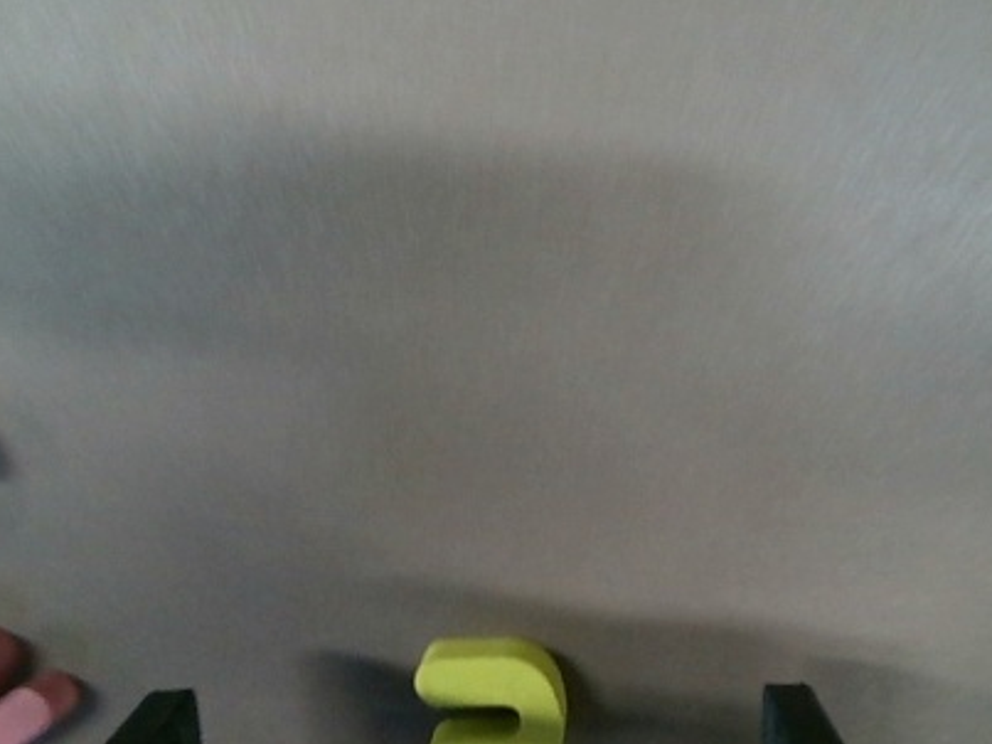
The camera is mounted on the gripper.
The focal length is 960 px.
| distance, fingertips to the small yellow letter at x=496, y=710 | 0.003 meters |
